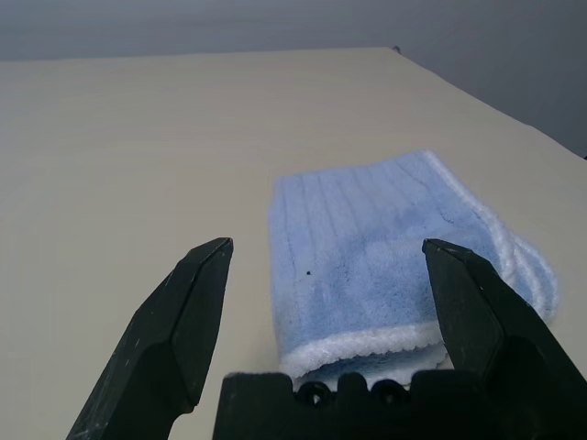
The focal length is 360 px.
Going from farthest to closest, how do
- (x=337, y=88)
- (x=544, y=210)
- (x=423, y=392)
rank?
(x=337, y=88) → (x=544, y=210) → (x=423, y=392)

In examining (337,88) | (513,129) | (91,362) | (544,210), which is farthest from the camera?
(337,88)

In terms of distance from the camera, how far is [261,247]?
234 mm

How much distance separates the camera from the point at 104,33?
777 millimetres

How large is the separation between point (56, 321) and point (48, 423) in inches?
2.23

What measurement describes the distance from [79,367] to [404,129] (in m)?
0.364

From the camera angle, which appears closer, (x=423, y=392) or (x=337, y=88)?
(x=423, y=392)

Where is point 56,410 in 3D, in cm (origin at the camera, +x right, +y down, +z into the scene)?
(-9.6, 7.8, 14.7)

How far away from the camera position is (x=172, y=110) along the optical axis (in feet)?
1.557

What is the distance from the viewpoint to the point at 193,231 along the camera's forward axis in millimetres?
249

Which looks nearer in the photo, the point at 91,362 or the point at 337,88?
the point at 91,362

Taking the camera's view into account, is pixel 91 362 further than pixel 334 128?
No

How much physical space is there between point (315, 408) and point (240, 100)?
490 millimetres

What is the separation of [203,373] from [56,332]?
128 mm

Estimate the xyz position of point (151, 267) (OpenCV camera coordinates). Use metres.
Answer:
(-0.083, 0.029, 0.219)

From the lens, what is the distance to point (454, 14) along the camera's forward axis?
35.43 inches

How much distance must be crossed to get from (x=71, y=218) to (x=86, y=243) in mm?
39

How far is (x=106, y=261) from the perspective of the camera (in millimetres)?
223

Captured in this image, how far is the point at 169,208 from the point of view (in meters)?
0.273

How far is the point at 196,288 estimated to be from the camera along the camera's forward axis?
0.308ft

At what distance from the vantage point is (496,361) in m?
0.079

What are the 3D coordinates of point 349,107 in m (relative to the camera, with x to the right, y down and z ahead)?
(0.078, -0.144, 0.465)
